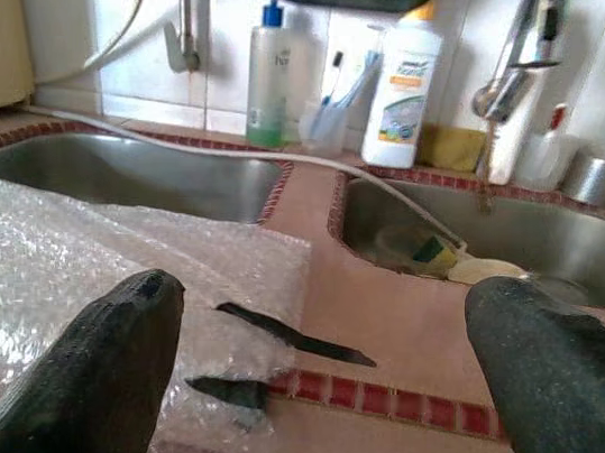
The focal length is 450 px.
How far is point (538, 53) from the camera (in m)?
0.473
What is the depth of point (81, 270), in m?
0.310
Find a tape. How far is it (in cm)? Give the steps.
Pixel: (294, 338)
Edge pixels: (217, 306), (367, 366)
Span in the image = sqrt((367 - 217)^2 + (366 - 306)^2) = 162 px
Actual span: about 10.6 cm
Distance = focal length * actual span / span in the image = 450 * 10.6 / 162 = 29.4 cm
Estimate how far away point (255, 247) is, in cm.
37.0
